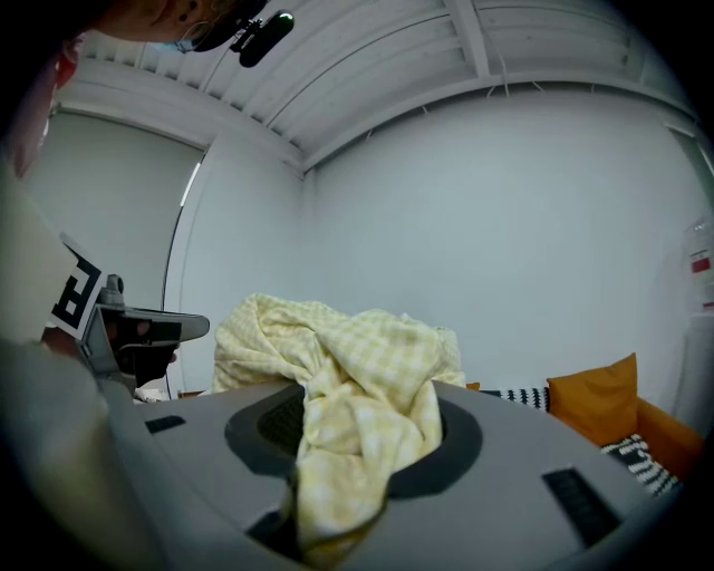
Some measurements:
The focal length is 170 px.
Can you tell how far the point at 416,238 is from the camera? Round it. Approx. 112 centimetres.
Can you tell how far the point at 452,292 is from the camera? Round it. Approx. 97 centimetres.
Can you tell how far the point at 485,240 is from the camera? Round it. Approx. 87 centimetres.
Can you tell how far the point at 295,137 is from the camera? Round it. Approx. 146 centimetres.
